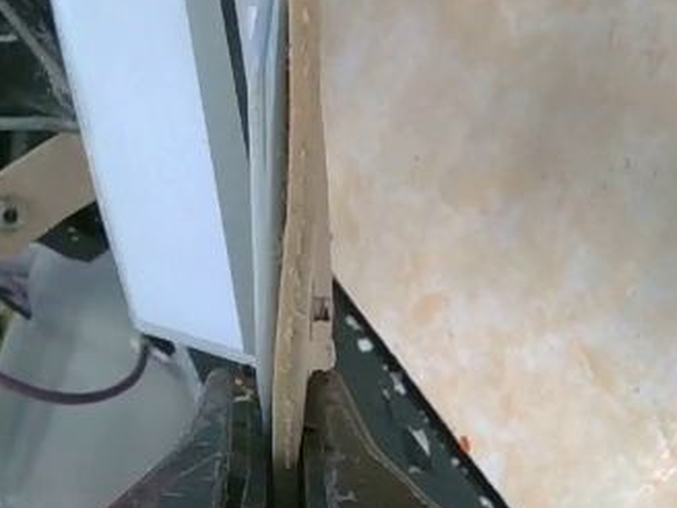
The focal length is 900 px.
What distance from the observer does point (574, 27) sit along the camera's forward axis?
1.189 feet

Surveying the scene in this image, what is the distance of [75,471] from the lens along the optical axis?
70.0cm

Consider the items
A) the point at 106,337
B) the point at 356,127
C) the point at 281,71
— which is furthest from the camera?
the point at 106,337

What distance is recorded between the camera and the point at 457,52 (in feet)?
1.38

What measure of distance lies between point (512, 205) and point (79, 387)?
470 mm

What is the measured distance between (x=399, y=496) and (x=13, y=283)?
85.2 centimetres

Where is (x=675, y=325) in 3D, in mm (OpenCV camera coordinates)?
(112, 24, 299)

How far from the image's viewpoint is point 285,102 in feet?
0.41

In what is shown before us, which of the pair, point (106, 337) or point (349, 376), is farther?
point (106, 337)

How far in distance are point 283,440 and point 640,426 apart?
21.7 centimetres

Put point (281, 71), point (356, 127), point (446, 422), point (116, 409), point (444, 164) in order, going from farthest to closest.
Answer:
point (116, 409)
point (356, 127)
point (444, 164)
point (446, 422)
point (281, 71)

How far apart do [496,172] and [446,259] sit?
4.4cm

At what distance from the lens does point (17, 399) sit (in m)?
0.85

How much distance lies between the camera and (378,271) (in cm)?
43.7

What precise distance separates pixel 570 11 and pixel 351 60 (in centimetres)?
15.3

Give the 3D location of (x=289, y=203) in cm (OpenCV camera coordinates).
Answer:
(-0.7, -0.7, 12.8)

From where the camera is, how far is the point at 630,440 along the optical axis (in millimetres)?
305

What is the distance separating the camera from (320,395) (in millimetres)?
124

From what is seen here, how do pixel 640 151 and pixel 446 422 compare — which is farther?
pixel 446 422

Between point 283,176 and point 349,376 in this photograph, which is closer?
point 283,176

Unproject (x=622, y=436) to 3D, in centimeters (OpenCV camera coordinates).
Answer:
(9.7, 6.2, 30.8)

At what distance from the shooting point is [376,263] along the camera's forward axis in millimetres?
438

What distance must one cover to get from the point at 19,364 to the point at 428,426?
597mm
